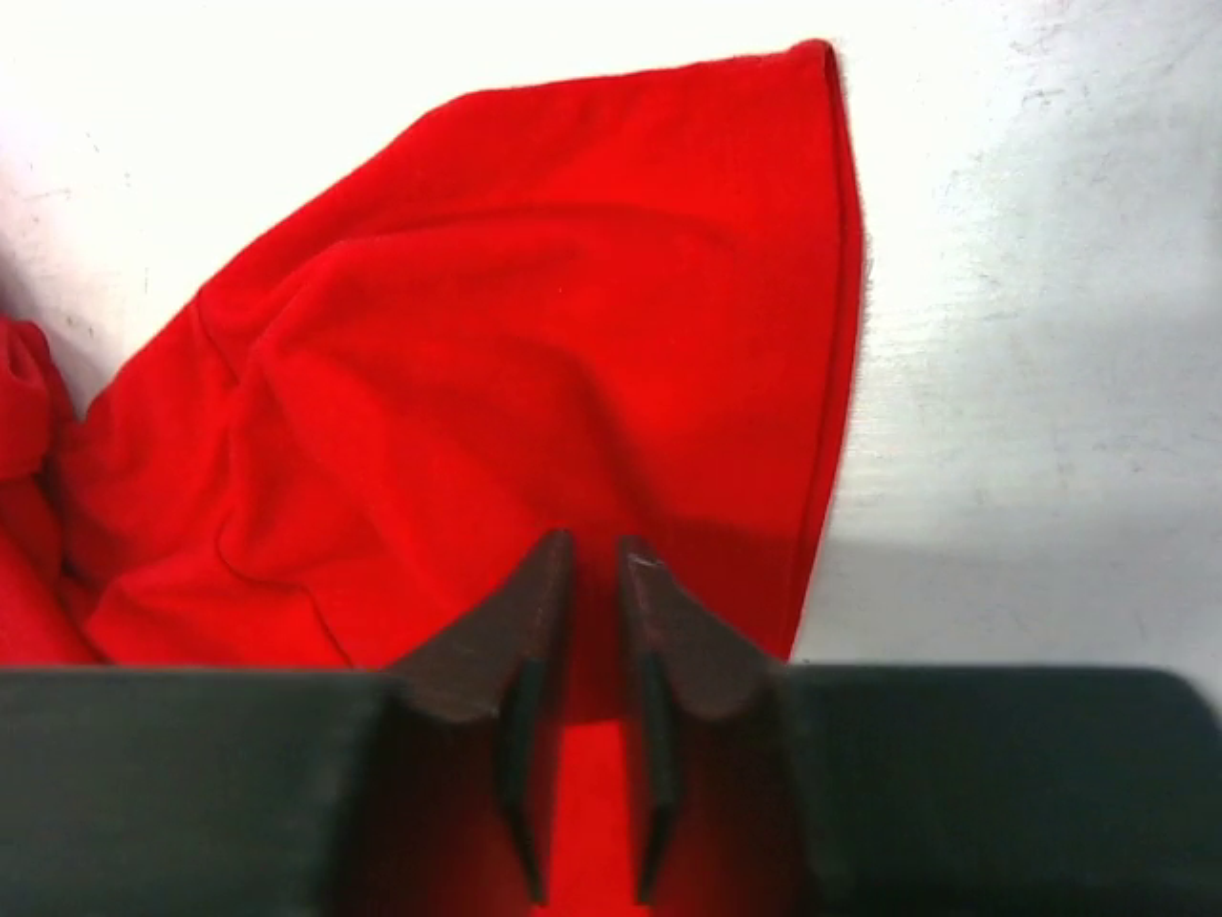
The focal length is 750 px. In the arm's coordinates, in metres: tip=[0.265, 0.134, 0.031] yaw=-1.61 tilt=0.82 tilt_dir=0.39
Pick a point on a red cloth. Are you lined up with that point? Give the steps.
Red cloth: at (535, 325)
Spot straight below the gripper: (635, 525)
Offset right in the image ≈ -0.024 m
Offset up in the image ≈ 0.044 m
Image right, in the arm's axes = (cos(yaw), sin(yaw)) = (cos(-1.61), sin(-1.61)) = (-0.039, -0.999)
Image up, in the arm's axes = (-sin(yaw), cos(yaw)) = (0.999, -0.039)
Move = offset right × image right + offset up × image up = -0.024 × (-0.039, -0.999) + 0.044 × (0.999, -0.039) = (0.045, 0.022) m
Target = tip + move = (0.265, 0.134) + (0.045, 0.022) = (0.310, 0.156) m
Length of the move = √(0.045² + 0.022²) = 0.050 m
Lined up (within 0.02 m)? 0.050 ≥ 0.02, so no
